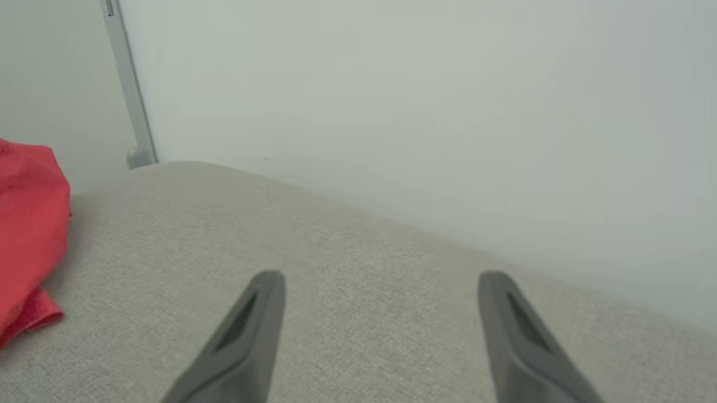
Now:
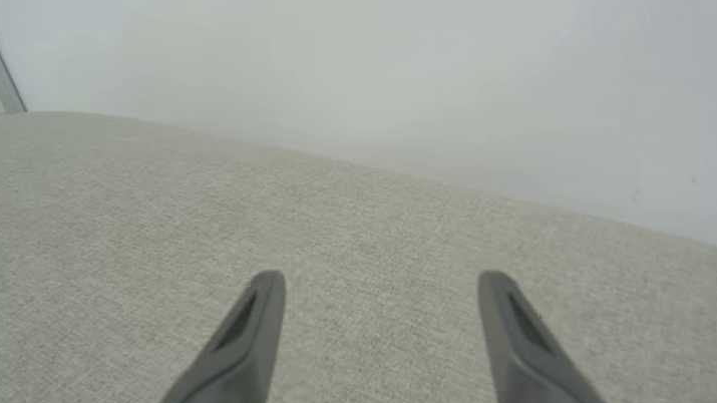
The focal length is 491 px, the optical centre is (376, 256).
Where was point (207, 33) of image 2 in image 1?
[342, 111]
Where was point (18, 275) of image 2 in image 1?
hidden
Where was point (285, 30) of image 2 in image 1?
[417, 120]
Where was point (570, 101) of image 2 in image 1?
[679, 217]
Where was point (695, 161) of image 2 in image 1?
out of view
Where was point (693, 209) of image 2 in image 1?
out of view
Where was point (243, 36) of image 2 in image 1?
[376, 119]
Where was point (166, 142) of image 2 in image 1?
[316, 214]
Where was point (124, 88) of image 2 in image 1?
[253, 144]
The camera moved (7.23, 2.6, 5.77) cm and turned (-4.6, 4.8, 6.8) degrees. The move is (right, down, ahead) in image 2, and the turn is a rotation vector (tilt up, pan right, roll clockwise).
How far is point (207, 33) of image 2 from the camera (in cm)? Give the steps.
Same point in image 1: (342, 111)
Lens distortion: small
Without the rotation = (342, 111) rotated by (4.6, -4.8, -6.8) degrees = (279, 73)
Shift in x = 279 − 207 = 72 px
Pixels from centre = 279 − 376 = -97 px
Depth = (focal length × move right − pixels from centre × move ahead) ÷ shift = (491 × 7.23 − (-97) × 5.77) ÷ 72 = (3549.93 − (-559.69)) ÷ 72 = 4109.62 ÷ 72 = 57.1 cm
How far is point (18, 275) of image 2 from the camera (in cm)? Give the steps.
Same point in image 1: hidden, so can't triangulate
Depth ≈ 25.1 cm
